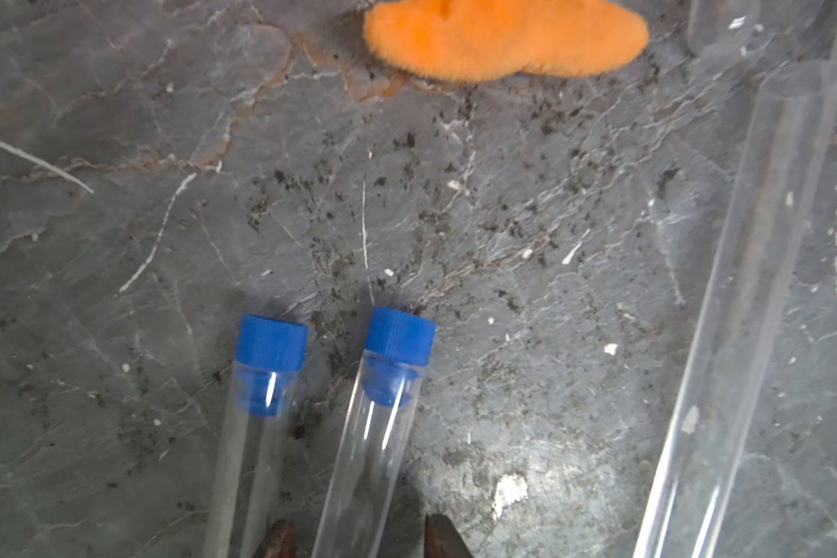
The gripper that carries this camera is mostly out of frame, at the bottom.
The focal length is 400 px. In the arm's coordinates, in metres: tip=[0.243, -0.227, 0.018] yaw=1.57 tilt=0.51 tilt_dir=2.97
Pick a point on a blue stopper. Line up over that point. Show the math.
Blue stopper: at (402, 335)
Going straight down, the gripper lands at: (358, 531)
Offset right in the image ≈ 0.010 m
Offset up in the image ≈ 0.047 m
Image right, in the arm's axes = (cos(yaw), sin(yaw)) = (cos(1.57), sin(1.57)) = (0.001, 1.000)
Image up, in the arm's axes = (-sin(yaw), cos(yaw)) = (-1.000, 0.001)
Move = offset right × image right + offset up × image up = 0.010 × (0.001, 1.000) + 0.047 × (-1.000, 0.001) = (-0.047, 0.010) m
New position = tip + move = (0.243, -0.227) + (-0.047, 0.010) = (0.196, -0.217) m
Length of the move = √((-0.047)² + 0.010²) = 0.048 m
Already lined up (within 0.02 m)? 0.048 ≥ 0.02, so no
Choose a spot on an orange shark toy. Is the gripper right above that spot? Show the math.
Orange shark toy: at (465, 30)
Going straight down, the gripper lands at: (358, 531)
Offset right in the image ≈ 0.023 m
Offset up in the image ≈ 0.108 m
Image right, in the arm's axes = (cos(yaw), sin(yaw)) = (cos(1.57), sin(1.57)) = (0.001, 1.000)
Image up, in the arm's axes = (-sin(yaw), cos(yaw)) = (-1.000, 0.001)
Move = offset right × image right + offset up × image up = 0.023 × (0.001, 1.000) + 0.108 × (-1.000, 0.001) = (-0.108, 0.023) m
New position = tip + move = (0.243, -0.227) + (-0.108, 0.023) = (0.135, -0.204) m
Length of the move = √((-0.108)² + 0.023²) = 0.110 m
Lined up (within 0.02 m)? 0.110 ≥ 0.02, so no
